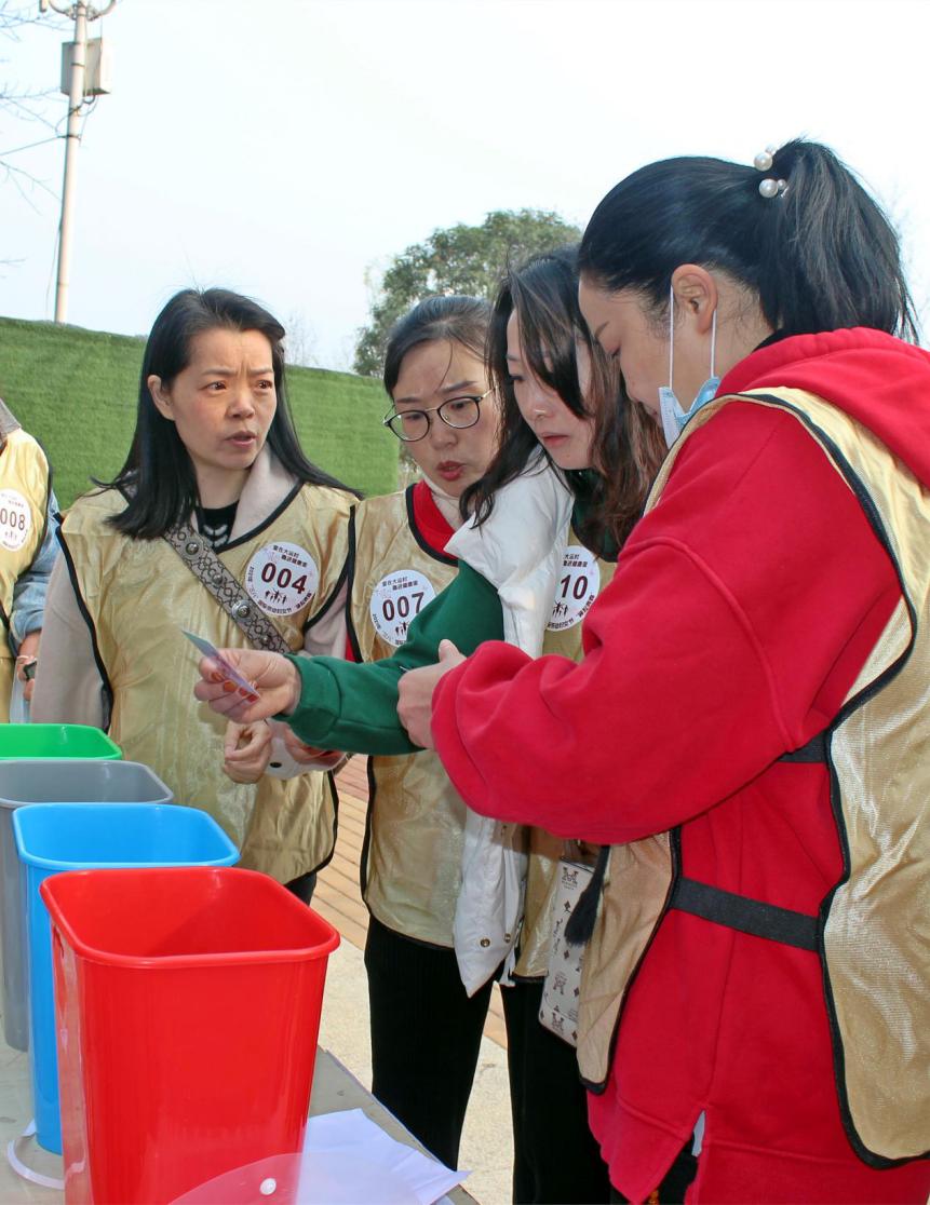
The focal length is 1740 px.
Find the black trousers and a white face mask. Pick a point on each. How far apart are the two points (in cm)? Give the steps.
Black trousers: at (423, 1038), depth ≈ 210.3 cm
White face mask: at (668, 391), depth ≈ 150.4 cm
Difference in the image plane ≈ 74.3 cm
Depth difference = 210.3 − 150.4 = 59.9 cm
Straight-line distance = √(difference in the image plane² + depth difference²) = √(74.3² + 59.9²) = 95.4 cm
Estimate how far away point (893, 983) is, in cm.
137.0
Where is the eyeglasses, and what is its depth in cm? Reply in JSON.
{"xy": [446, 413], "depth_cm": 225.9}
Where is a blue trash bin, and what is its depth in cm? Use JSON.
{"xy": [93, 852], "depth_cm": 172.5}
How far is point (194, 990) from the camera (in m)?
1.356
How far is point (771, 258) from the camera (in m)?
1.466
